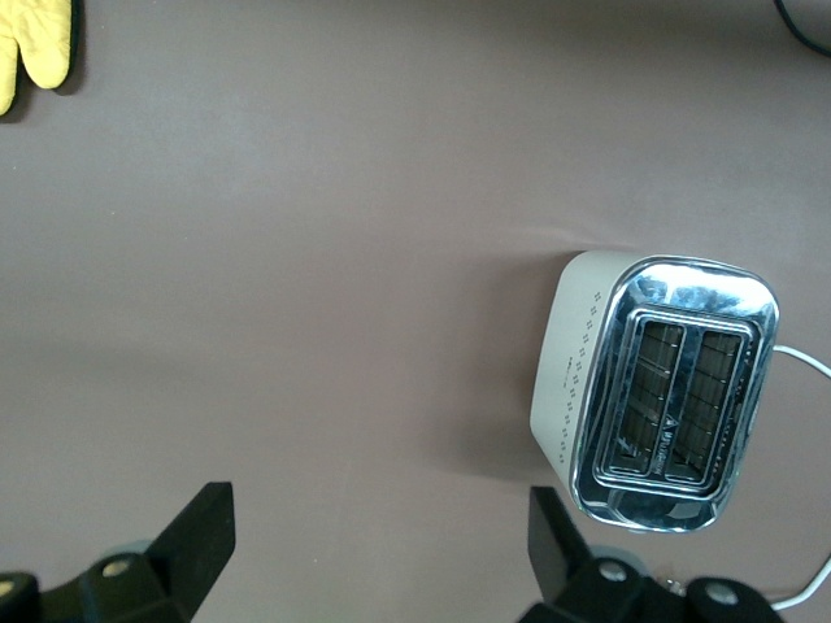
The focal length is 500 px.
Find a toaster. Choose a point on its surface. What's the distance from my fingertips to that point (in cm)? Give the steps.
Where the fingertips would meet: pixel (385, 496), depth ≈ 16.4 cm
Toaster: pixel (656, 353), depth ≈ 44.9 cm
Forward = object depth - fingertip depth = 44.9 - 16.4 = 28.5 cm
Right of the fingertips ≈ 22.4 cm
Down from the fingertips ≈ -2.4 cm
Total distance = √(forward² + right² + down²) = √(28.5² + 22.4² + (-2.4)²) = 36.3 cm
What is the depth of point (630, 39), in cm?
55.7
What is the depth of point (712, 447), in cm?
44.5
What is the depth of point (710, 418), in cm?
44.9
